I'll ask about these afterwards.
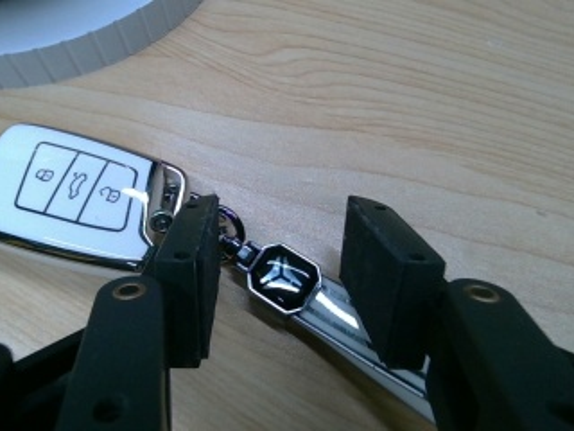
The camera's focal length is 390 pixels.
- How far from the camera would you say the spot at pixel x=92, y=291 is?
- 10.9 centimetres
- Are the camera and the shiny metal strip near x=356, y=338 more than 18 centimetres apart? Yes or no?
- no
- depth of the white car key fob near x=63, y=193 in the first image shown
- 10.4 centimetres
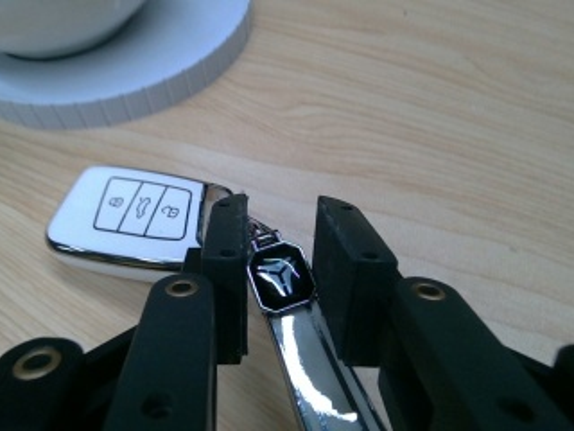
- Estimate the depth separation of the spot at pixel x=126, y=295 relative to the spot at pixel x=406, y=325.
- 6.6 centimetres
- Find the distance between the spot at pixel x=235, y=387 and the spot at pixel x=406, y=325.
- 7.4 centimetres
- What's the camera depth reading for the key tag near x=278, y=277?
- 9.9 centimetres
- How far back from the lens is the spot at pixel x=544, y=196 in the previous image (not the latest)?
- 13.0 centimetres
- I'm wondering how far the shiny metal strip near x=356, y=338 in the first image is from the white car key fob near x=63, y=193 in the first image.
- 8.7 centimetres
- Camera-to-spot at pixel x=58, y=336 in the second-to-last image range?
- 10.2 centimetres
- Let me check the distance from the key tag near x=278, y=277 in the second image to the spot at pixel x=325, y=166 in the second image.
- 8.0 centimetres
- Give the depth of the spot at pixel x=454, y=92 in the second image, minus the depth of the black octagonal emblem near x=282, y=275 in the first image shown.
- 9.1 centimetres
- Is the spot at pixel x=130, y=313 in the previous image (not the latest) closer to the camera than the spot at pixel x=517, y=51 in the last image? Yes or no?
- yes
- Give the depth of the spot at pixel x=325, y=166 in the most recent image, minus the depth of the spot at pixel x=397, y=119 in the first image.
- 2.7 centimetres
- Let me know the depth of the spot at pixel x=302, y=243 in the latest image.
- 14.4 centimetres
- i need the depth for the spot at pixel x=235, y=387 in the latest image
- 12.1 centimetres
